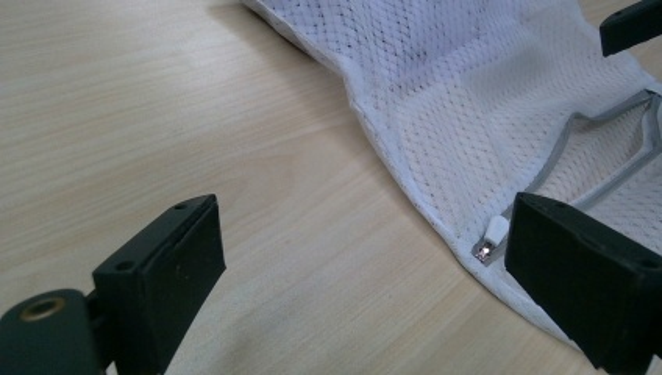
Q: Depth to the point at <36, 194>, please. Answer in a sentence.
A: The point at <36, 194> sits 16.5 centimeters from the camera.
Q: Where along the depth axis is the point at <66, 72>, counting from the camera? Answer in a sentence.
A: Along the camera's viewing axis, the point at <66, 72> is 20.6 centimeters out.
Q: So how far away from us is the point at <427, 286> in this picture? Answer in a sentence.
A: From the viewpoint of this photo, the point at <427, 286> is 17.0 centimeters away.
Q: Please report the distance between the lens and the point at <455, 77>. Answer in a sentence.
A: The camera is separated from the point at <455, 77> by 24.4 centimeters.
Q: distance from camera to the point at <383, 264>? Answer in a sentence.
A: The point at <383, 264> is at a depth of 17.3 centimeters.
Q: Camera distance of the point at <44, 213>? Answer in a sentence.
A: In camera coordinates, the point at <44, 213> has a depth of 16.2 centimeters.
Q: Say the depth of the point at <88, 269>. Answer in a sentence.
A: The camera depth at the point at <88, 269> is 15.2 centimeters.
